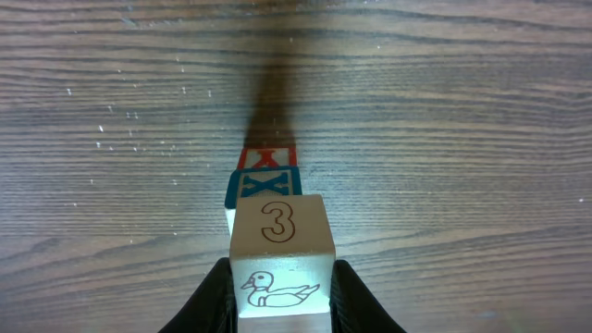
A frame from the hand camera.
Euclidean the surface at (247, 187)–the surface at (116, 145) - 89 mm
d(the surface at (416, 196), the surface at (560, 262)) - 130 mm
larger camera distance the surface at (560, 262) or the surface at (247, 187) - The surface at (560, 262)
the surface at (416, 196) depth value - 185 mm
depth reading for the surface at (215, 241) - 205 mm
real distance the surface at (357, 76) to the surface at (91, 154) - 154 mm
